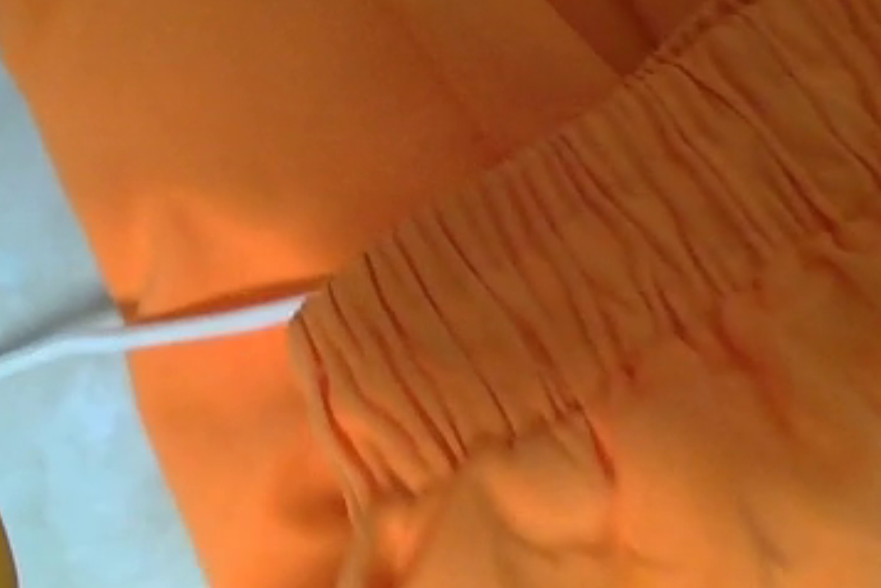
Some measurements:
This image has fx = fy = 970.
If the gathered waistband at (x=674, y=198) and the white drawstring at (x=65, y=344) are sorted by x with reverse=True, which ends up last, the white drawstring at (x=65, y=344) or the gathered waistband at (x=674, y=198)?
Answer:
The white drawstring.
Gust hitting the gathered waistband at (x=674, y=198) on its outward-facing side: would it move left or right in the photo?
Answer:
Left.
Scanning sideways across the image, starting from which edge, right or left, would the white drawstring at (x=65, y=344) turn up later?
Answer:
Right.
